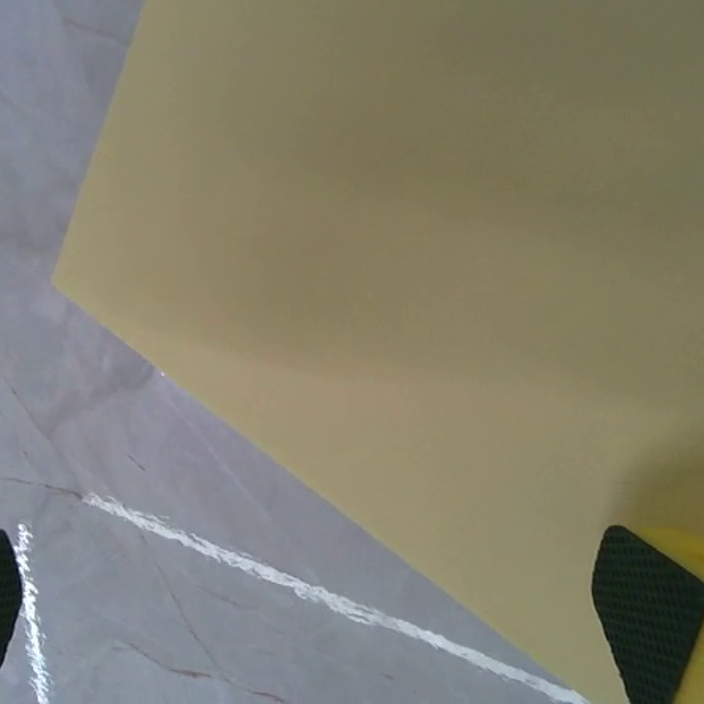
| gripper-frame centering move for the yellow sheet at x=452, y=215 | 2.1 cm to the right; 4.7 cm up |
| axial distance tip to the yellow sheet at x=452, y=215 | 2.0 cm |
